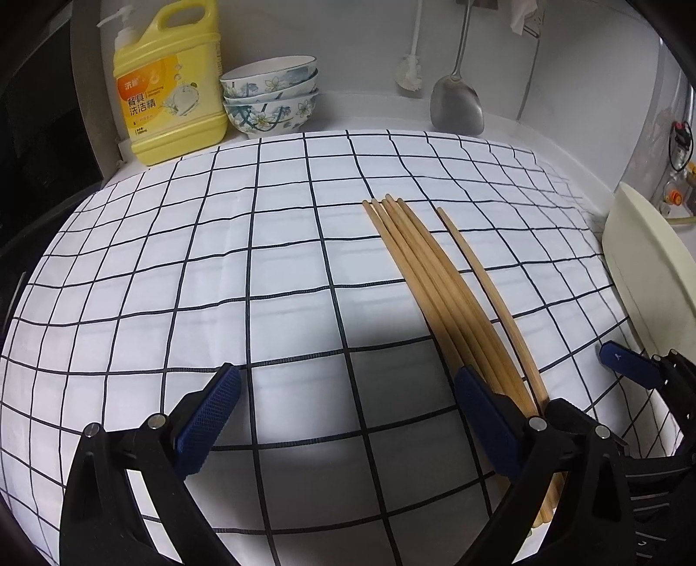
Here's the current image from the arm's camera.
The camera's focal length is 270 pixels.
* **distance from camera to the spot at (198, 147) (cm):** 27
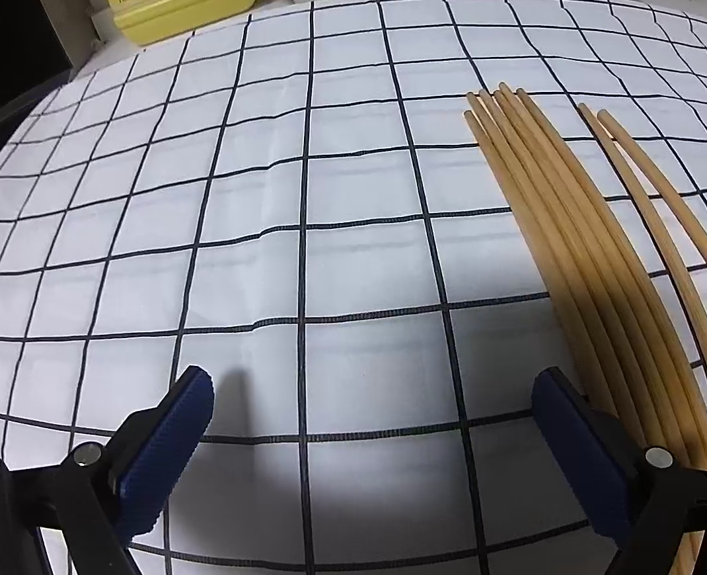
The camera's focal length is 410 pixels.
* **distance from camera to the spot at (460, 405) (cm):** 11
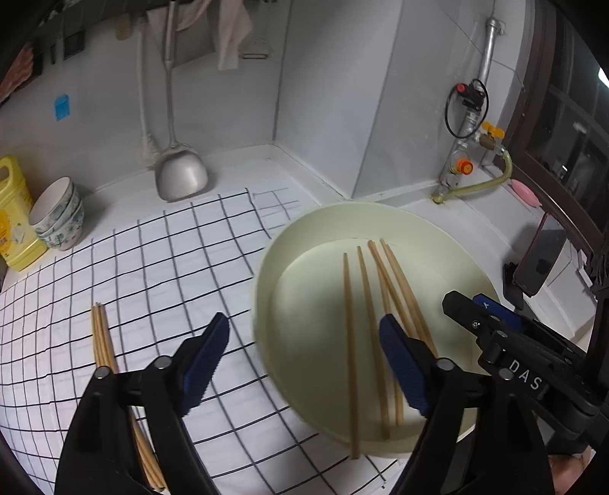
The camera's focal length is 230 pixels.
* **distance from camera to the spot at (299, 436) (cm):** 17
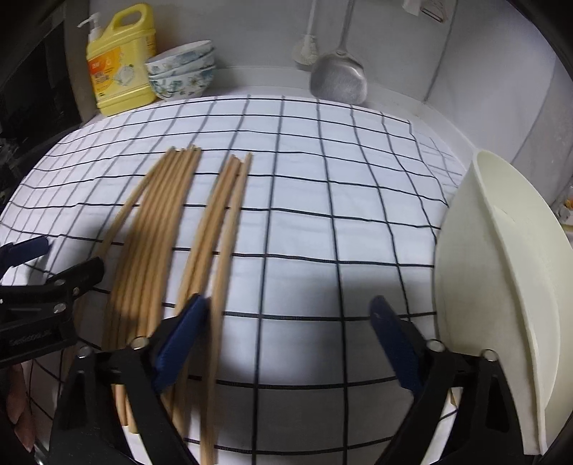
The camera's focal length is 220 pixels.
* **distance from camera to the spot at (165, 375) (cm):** 6
